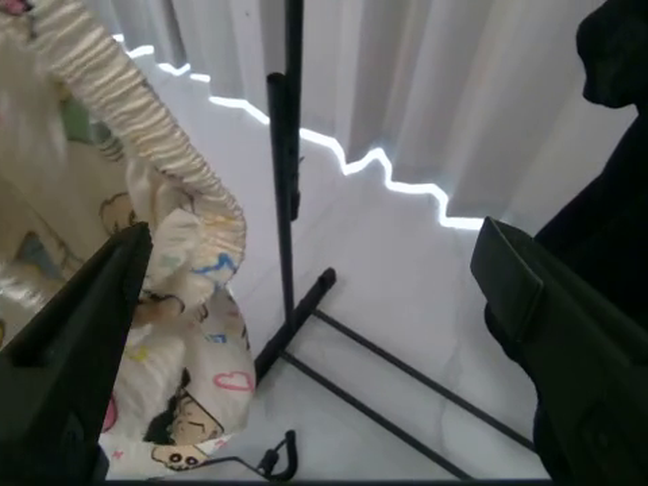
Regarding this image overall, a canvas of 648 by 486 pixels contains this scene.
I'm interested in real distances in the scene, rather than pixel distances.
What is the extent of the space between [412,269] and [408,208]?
0.190 metres

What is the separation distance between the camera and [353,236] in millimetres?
1293

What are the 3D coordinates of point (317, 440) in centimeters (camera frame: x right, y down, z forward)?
(-1.6, 45.6, 100.9)

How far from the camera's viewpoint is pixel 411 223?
1295 millimetres

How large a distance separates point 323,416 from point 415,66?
86.0 cm

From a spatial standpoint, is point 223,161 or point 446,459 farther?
point 223,161

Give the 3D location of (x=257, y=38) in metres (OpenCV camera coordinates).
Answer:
(-0.196, -0.598, 1.257)

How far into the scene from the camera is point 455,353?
1138mm

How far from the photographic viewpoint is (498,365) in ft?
3.686

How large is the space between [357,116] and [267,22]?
363 millimetres

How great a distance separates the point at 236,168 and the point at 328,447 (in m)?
0.877

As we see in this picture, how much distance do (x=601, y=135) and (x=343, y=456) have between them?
32.73 inches

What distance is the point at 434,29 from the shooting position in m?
0.954

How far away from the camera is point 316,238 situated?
1.289 meters

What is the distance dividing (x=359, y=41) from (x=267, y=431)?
0.952 m

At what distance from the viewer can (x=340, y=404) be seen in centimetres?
105.9

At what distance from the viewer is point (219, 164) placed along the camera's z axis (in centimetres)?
142.9

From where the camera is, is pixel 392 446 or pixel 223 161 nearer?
pixel 392 446

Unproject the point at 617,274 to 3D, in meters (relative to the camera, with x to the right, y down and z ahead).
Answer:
(0.327, 0.036, 0.520)

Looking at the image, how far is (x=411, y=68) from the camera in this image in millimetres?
1077

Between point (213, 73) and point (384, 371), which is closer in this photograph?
point (384, 371)
